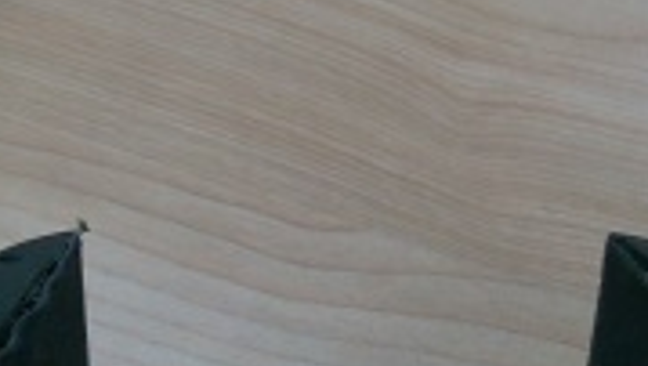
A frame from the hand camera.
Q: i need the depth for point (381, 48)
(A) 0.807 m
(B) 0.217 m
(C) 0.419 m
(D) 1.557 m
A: (B)
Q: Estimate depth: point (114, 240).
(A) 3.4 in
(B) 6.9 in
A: (B)
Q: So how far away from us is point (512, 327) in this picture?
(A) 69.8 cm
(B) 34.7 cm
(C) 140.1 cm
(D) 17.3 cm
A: (D)
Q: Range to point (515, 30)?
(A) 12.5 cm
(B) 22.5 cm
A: (B)
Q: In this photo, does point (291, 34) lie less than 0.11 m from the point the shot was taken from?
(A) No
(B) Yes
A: (A)
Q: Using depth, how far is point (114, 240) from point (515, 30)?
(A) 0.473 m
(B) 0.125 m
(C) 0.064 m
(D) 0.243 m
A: (B)
